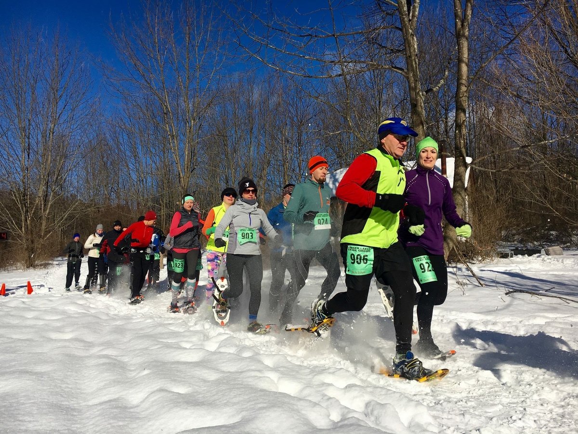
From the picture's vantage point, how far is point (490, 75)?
27.7 feet

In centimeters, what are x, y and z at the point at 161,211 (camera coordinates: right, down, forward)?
(-676, -28, 2222)

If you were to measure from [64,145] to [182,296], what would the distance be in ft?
60.2

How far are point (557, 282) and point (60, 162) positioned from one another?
23.2 m

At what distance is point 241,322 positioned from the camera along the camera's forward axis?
557cm

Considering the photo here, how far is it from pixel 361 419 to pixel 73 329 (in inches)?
153

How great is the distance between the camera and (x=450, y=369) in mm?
3357

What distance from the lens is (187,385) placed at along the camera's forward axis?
289 cm

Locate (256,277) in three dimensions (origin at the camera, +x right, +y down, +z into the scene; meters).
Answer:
(-0.41, 0.75, 5.16)

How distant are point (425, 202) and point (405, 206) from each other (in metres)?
0.49

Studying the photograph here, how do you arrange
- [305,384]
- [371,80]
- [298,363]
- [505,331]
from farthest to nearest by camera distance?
1. [371,80]
2. [505,331]
3. [298,363]
4. [305,384]

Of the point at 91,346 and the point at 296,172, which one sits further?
the point at 296,172

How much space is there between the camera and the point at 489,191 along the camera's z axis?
18.0 metres

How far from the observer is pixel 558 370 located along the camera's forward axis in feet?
10.2

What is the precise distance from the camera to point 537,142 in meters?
7.60

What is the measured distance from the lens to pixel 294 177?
73.4 ft

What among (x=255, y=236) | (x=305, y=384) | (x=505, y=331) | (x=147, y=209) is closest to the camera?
(x=305, y=384)

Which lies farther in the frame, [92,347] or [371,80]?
[371,80]

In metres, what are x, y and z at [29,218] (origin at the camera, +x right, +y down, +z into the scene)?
(-13.69, 0.10, 22.05)

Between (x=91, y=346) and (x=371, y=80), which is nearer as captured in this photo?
(x=91, y=346)

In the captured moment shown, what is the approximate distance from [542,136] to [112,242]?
9.39 metres

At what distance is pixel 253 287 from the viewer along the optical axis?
200 inches

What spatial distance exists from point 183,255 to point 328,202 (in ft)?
10.4
